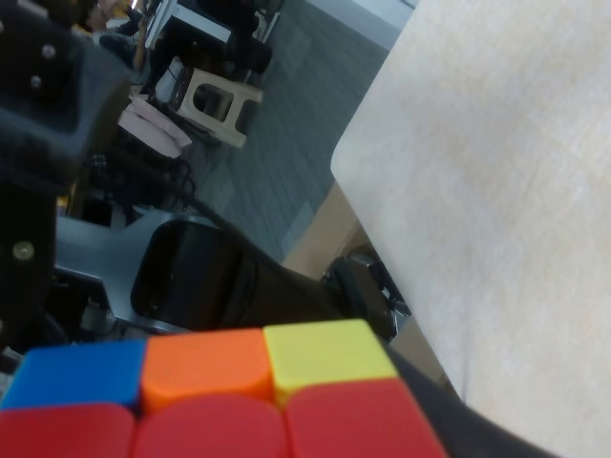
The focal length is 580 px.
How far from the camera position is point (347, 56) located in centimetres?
219.6

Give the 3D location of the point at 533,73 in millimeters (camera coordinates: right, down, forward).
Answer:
(150, -113, 399)

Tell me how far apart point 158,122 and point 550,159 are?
9.778 ft

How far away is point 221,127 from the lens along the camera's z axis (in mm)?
2976

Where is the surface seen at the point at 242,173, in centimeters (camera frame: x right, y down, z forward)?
(-34.3, -33.8, 290.2)

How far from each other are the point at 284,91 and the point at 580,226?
2.480m

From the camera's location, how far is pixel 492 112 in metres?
0.423

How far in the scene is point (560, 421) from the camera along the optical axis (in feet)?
1.026

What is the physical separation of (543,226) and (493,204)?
4.7cm

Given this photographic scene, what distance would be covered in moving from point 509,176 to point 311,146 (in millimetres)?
1881

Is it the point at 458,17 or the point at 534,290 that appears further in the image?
the point at 458,17

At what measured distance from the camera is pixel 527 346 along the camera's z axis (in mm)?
342

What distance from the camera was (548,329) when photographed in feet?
1.095

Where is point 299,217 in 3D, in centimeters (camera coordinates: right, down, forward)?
(-4.4, -8.9, 214.0)

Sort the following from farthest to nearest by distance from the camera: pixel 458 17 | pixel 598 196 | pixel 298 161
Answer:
pixel 298 161 > pixel 458 17 > pixel 598 196

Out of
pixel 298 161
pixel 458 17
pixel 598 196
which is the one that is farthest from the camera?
pixel 298 161

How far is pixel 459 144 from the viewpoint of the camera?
44.4 cm

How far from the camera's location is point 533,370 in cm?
33.4

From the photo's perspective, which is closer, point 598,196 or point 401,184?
point 598,196

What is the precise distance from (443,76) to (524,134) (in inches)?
4.62

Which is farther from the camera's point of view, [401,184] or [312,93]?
[312,93]

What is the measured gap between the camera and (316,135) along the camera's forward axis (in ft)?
7.328

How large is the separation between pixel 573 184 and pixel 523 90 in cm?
8.9
